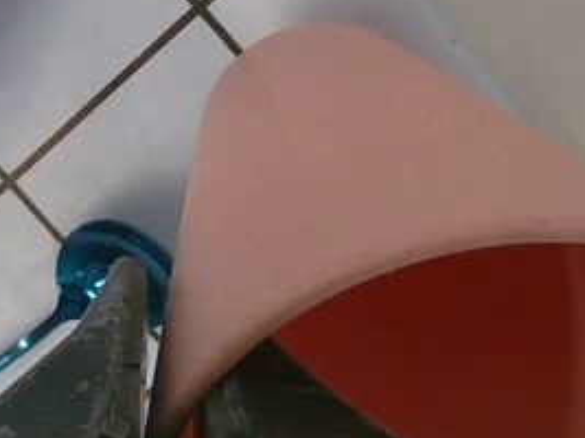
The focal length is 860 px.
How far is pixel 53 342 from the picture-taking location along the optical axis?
0.282 meters

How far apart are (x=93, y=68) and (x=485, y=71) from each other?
0.110 m

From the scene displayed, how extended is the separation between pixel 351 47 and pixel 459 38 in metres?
0.035

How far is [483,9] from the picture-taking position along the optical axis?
231 mm

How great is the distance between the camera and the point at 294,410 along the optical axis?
0.280 ft

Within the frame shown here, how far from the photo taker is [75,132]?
253mm

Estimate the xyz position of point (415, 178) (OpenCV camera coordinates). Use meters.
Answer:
(0.016, -0.005, 0.115)

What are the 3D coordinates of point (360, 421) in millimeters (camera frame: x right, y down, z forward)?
(6, 19, 84)

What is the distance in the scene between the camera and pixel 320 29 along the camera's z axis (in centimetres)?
22.8

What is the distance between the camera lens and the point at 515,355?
17.7 centimetres

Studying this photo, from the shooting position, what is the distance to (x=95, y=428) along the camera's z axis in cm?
7.9

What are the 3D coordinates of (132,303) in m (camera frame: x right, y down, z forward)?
(-0.022, 0.012, 0.117)

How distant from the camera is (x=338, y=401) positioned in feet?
0.293

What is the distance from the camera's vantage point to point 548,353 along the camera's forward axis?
0.571ft

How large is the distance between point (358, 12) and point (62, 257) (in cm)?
11.3

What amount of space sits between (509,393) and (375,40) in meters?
0.098
